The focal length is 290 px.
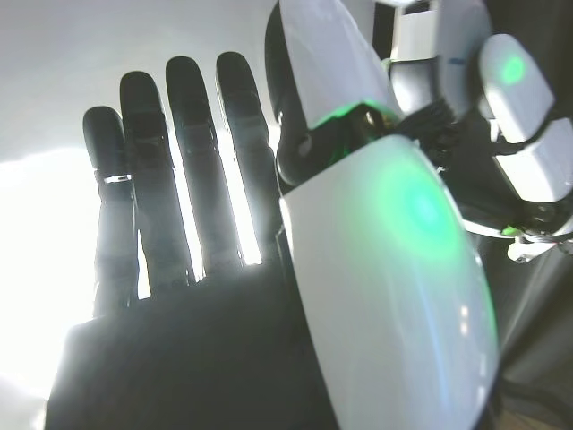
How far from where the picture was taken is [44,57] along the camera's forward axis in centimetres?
25.6

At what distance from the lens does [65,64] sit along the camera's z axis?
26.6cm

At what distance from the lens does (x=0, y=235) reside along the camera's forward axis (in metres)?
0.286

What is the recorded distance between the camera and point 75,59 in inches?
10.61

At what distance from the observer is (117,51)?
0.288 meters

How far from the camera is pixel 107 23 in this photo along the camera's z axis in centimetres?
27.5
